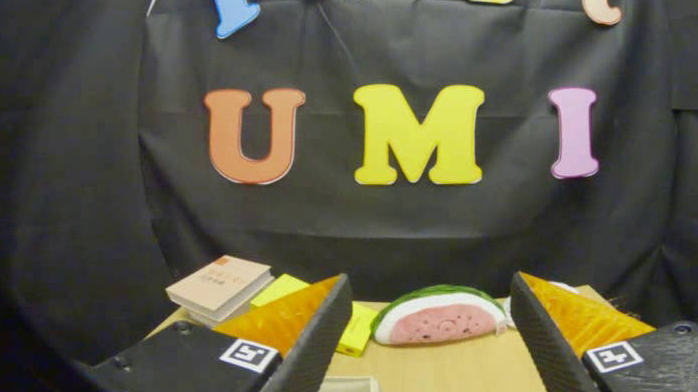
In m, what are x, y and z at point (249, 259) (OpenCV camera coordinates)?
(-0.330, 0.242, 0.995)

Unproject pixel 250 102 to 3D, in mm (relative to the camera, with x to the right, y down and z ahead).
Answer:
(-314, -303, 920)

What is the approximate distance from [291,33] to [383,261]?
0.81 metres

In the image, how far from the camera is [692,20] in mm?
415

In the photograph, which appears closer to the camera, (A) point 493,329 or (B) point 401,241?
(A) point 493,329

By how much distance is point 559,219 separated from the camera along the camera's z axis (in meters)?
0.82

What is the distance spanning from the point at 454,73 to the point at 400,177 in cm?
36.6

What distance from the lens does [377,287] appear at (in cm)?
93.8

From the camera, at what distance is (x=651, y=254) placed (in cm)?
78.0

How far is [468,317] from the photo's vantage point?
2.017 ft

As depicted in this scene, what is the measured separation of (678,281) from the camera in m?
0.66

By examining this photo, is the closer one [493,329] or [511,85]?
[493,329]

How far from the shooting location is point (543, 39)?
713 millimetres

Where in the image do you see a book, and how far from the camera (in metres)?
[218,286], 0.733 metres

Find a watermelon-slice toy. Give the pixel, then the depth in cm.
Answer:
[440,317], 61.7 cm

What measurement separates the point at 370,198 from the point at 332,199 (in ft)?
0.34

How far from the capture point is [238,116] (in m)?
0.93

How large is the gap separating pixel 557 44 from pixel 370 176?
2.385 ft

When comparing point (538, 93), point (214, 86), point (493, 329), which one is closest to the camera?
point (493, 329)
